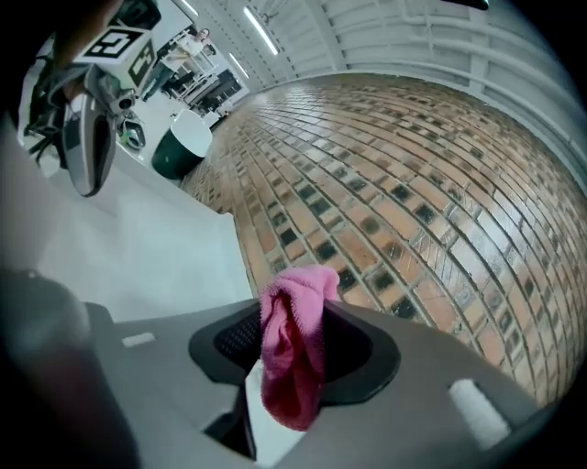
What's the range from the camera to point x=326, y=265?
I'd say 30.7 cm.
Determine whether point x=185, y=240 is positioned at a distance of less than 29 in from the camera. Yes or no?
yes
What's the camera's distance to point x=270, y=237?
Roughly 41.5 cm.
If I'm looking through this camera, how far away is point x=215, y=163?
Around 104.6 cm.
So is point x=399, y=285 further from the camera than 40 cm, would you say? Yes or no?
no
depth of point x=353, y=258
28.7 cm.
